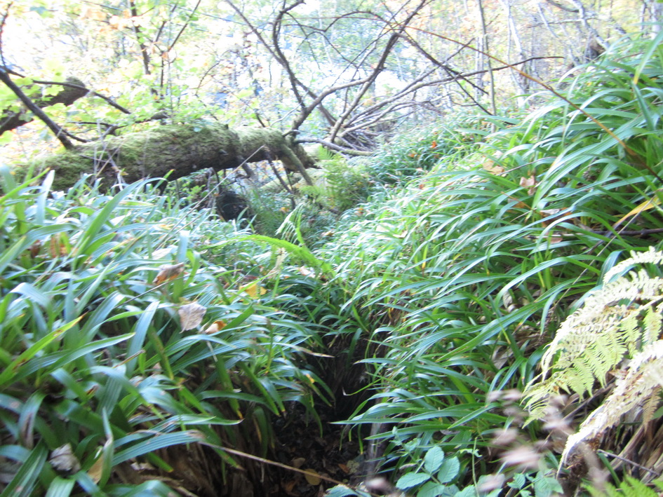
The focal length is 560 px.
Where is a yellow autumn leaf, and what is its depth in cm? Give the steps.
Location: (640, 209)
Edge pixels: (612, 225), (659, 198)
Size in pixels = sqrt((659 - 612)^2 + (225 - 198)^2) = 54 px
Real size ≈ 12.3 cm
Depth = focal length * real size / size in pixels = 560 * 12.3 / 54 = 127.6 cm
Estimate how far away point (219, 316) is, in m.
1.432
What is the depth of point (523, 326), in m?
1.365
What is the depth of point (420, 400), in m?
1.394
